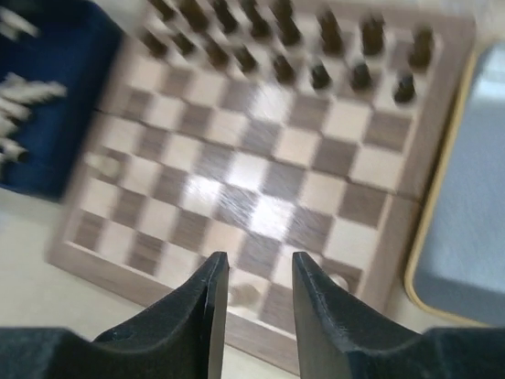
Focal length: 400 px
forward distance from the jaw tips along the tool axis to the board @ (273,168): 14.0 centimeters
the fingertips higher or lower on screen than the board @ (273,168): lower
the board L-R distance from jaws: 1.0 centimeters right
